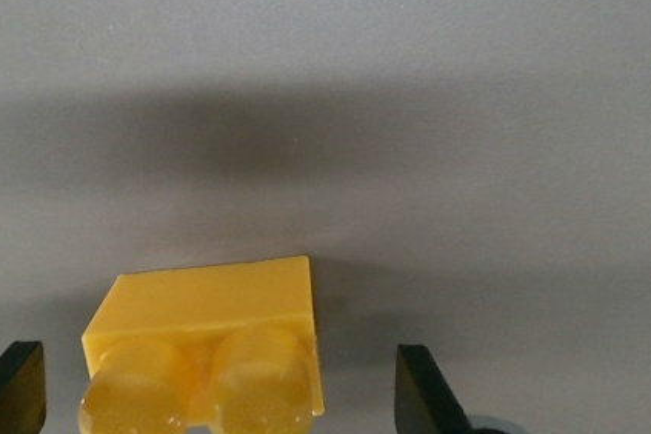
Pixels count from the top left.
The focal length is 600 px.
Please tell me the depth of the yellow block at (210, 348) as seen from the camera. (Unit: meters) 0.153
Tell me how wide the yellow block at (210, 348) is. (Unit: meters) 0.056
